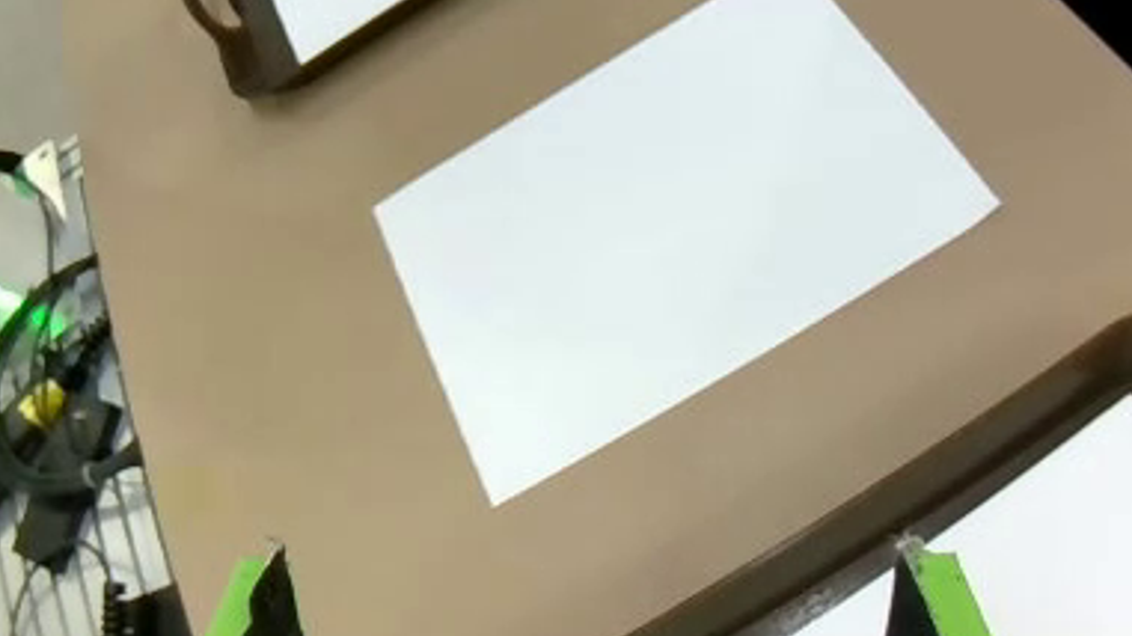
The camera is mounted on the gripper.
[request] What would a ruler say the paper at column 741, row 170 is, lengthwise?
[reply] I'd say 29.4 cm.
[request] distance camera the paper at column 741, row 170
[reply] That's 56.6 cm.
